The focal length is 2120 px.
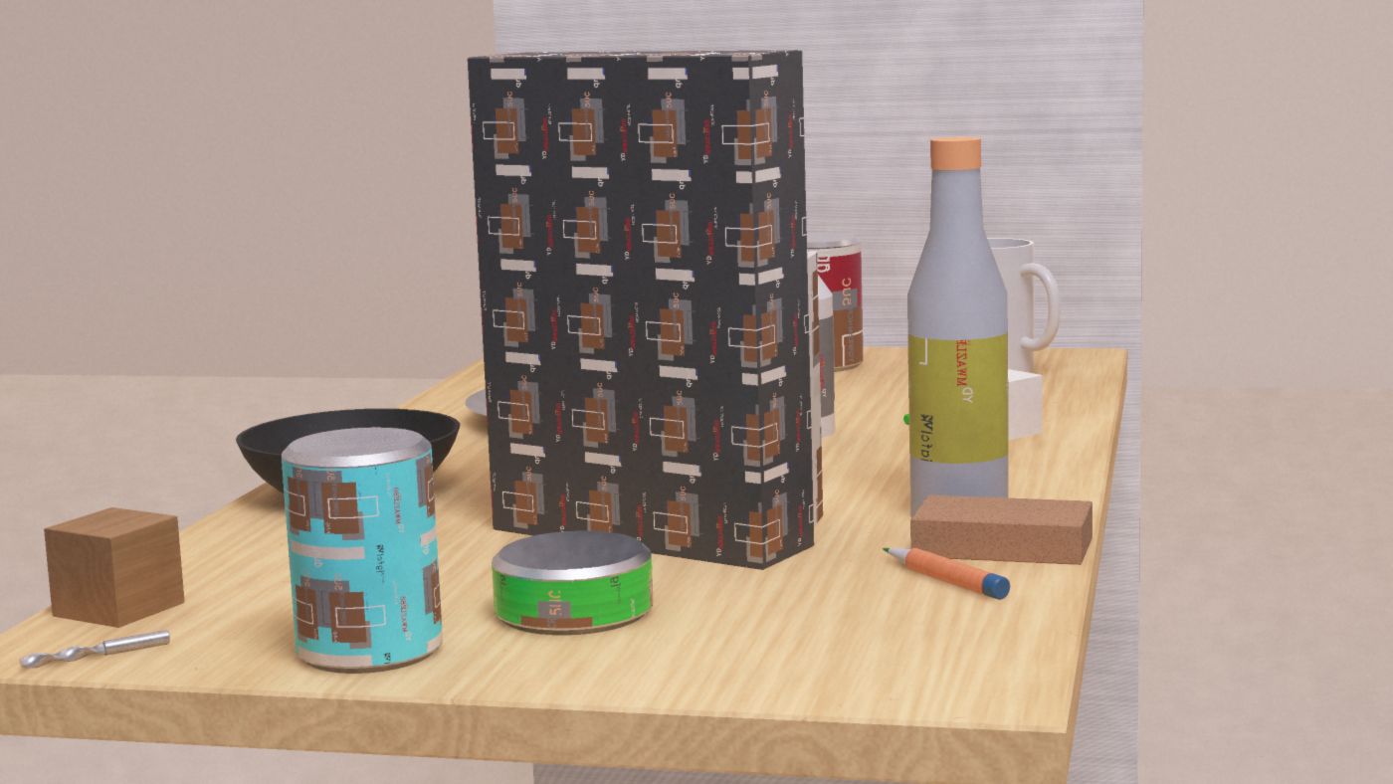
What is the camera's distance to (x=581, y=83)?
1211 millimetres

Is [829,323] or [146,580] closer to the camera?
[146,580]

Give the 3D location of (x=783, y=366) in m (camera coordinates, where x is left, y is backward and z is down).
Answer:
(-0.049, -1.203, -0.014)

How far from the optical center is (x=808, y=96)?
6.267 ft

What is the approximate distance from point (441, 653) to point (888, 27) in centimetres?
97.3

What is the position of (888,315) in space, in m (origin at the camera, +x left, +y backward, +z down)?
(-0.174, -1.934, -0.069)

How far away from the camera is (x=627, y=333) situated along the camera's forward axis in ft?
4.02

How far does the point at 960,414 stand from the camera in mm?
1264

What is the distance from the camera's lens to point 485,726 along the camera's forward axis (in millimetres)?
1004

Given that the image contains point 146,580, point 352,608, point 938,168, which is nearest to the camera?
point 352,608

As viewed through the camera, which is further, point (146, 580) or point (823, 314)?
point (823, 314)

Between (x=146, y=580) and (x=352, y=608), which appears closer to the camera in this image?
(x=352, y=608)

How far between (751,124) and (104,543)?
0.41m

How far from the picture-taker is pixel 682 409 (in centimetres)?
121.4

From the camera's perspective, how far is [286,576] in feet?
4.02

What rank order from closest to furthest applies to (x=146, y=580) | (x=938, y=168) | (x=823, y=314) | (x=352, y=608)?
(x=352, y=608)
(x=146, y=580)
(x=938, y=168)
(x=823, y=314)

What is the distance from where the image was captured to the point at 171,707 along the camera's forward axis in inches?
40.95

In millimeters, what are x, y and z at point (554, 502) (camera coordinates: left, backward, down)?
(85, -1279, 67)

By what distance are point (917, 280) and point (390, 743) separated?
444mm

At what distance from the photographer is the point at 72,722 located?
1054 millimetres

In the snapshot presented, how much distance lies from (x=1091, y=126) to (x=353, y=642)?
1.03m

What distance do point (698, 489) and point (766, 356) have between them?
3.53 inches

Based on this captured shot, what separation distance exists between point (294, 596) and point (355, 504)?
0.219 feet
